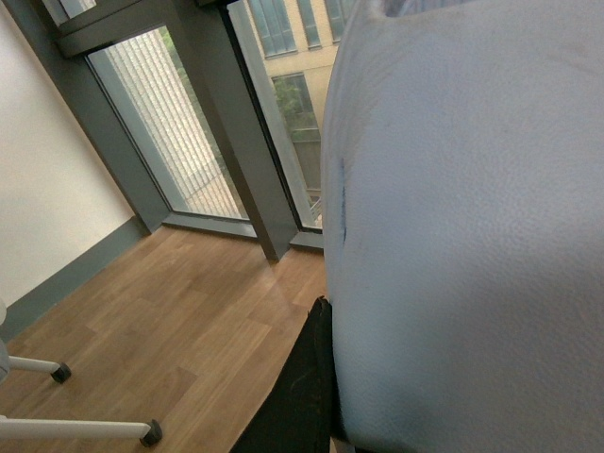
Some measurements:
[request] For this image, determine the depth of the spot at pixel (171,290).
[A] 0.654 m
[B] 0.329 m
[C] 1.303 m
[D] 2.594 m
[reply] C
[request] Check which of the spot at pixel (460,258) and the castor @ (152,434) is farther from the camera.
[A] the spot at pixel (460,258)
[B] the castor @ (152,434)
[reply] B
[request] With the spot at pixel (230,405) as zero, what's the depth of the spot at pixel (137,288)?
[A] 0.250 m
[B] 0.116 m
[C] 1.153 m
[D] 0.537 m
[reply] D
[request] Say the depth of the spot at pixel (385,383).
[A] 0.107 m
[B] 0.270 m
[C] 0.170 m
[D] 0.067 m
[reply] D
